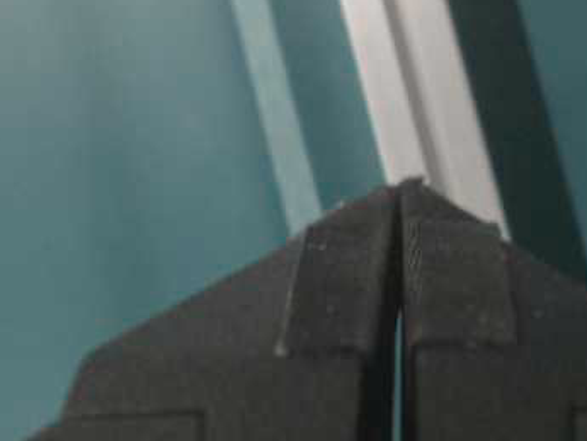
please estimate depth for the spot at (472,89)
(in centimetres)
36.0
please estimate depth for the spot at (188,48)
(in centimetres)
37.8
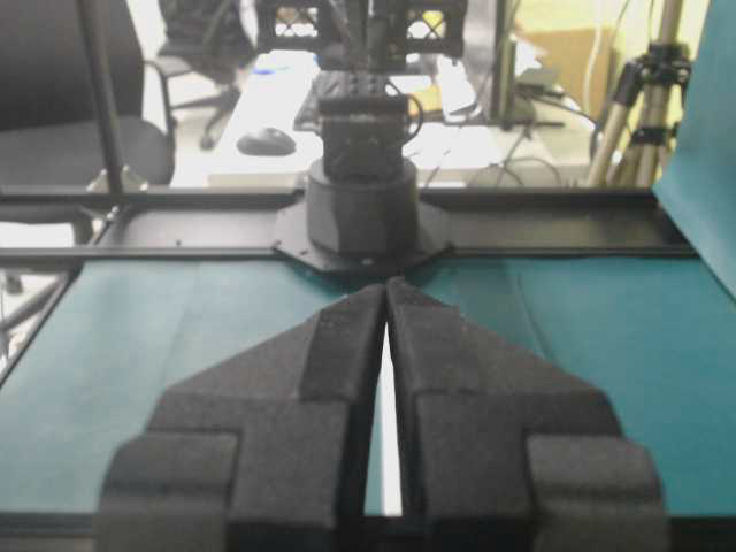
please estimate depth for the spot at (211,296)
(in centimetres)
67.5
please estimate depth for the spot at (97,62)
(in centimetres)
78.9
